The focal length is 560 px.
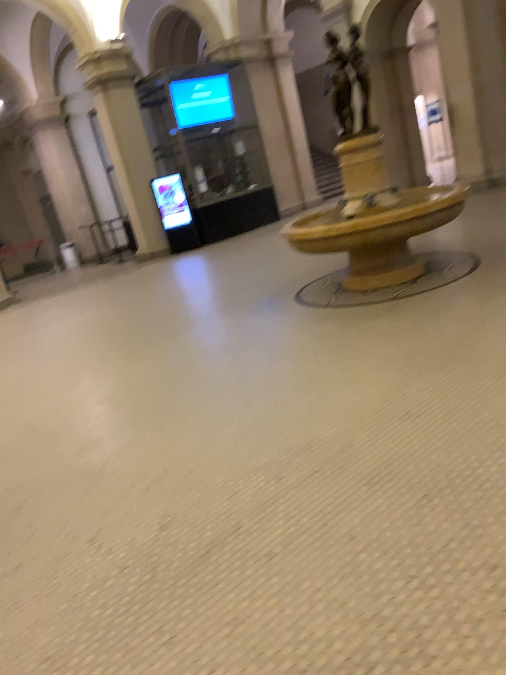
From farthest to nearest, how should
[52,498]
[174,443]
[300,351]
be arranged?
[300,351], [174,443], [52,498]

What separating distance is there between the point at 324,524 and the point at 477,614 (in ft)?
2.41

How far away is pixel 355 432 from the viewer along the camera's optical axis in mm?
3070

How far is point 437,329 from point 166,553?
2784mm

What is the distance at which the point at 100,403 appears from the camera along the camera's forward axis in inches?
179

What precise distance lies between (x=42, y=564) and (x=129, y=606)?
2.16ft

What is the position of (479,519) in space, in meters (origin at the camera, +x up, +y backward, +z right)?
(-0.73, -2.16, 0.88)

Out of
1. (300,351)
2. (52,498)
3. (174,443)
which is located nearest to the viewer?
(52,498)

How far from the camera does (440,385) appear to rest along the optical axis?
337cm

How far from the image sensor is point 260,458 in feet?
9.99

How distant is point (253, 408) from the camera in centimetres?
371

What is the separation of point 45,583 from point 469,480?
1905 mm

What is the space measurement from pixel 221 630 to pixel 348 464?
3.58 feet

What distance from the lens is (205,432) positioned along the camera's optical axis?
3.54 metres

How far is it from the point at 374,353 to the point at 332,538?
208 centimetres

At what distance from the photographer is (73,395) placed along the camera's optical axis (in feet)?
16.1

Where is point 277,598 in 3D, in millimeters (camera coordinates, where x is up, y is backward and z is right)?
(-969, -2021, 90)

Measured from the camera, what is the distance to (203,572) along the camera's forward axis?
7.41 ft

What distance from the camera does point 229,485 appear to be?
286 cm

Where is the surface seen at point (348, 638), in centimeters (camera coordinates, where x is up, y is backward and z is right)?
(-98, -178, 31)

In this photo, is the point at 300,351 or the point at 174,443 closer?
the point at 174,443

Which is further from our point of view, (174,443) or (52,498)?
(174,443)
